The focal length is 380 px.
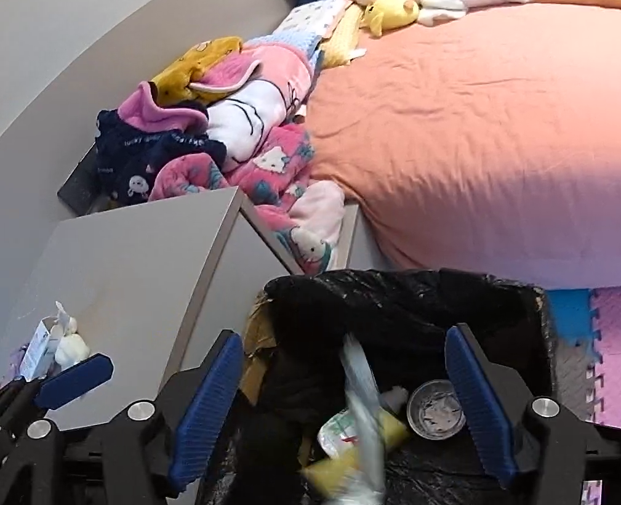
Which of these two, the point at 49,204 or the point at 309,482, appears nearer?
the point at 309,482

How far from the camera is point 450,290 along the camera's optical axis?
0.362 m

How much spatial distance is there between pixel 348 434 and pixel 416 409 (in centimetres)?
9.9

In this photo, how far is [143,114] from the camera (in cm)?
64.2

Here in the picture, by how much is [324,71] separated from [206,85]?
52.1 centimetres

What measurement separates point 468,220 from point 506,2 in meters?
0.978

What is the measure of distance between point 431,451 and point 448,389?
8.9cm

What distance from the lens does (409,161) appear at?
0.771 metres

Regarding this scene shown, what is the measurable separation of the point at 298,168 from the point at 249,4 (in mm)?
963

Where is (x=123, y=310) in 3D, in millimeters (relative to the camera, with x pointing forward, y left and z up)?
(397, 218, -68)

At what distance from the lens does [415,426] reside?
17.54 inches

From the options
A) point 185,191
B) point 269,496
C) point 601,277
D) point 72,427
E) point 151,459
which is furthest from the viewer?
point 601,277

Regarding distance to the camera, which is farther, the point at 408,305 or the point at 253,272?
the point at 253,272

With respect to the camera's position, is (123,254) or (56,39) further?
(56,39)

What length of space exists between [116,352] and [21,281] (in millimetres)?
426

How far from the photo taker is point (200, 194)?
1.510 feet

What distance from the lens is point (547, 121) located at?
677mm

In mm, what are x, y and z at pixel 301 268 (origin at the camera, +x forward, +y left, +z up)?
(613, 14, -25)

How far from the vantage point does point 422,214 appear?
2.567 ft

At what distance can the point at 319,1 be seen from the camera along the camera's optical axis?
1.426m

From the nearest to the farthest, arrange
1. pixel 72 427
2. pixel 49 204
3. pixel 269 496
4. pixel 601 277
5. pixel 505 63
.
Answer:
1. pixel 72 427
2. pixel 269 496
3. pixel 49 204
4. pixel 601 277
5. pixel 505 63

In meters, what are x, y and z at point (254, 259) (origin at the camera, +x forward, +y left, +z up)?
(0.462, 0.069, -0.009)

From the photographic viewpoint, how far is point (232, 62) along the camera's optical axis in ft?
2.780
